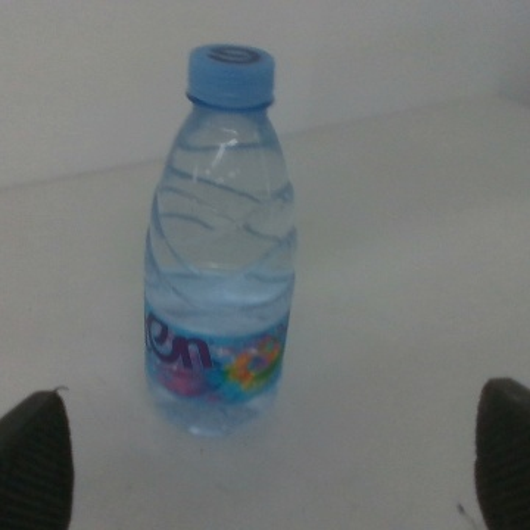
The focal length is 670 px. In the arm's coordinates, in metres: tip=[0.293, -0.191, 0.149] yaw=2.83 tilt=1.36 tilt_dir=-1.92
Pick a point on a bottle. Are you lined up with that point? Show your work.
Bottle: pixel (223, 233)
Where the gripper would land, going straight down: below the image
Offset right in the image ≈ -0.008 m
Offset up in the image ≈ 0.132 m
Image right, in the arm's axes = (cos(yaw), sin(yaw)) = (cos(2.83), sin(2.83)) = (-0.952, 0.307)
Image up, in the arm's axes = (-sin(yaw), cos(yaw)) = (-0.307, -0.952)
Move = offset right * image right + offset up * image up = -0.008 * (-0.952, 0.307) + 0.132 * (-0.307, -0.952) = (-0.033, -0.128) m
New position = tip + move = (0.293, -0.191) + (-0.033, -0.128) = (0.260, -0.319) m
Distance to move = sqrt((-0.033)^2 + (-0.128)^2) = 0.132 m
Lined up (within 0.02 m)? 0.132 >= 0.02, so no
